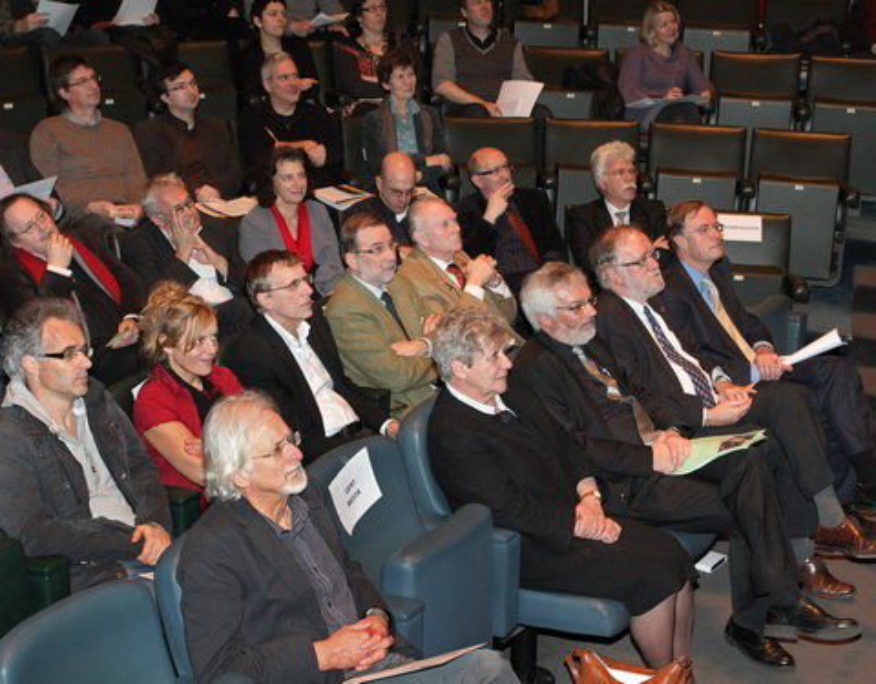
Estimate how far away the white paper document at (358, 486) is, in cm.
292.4
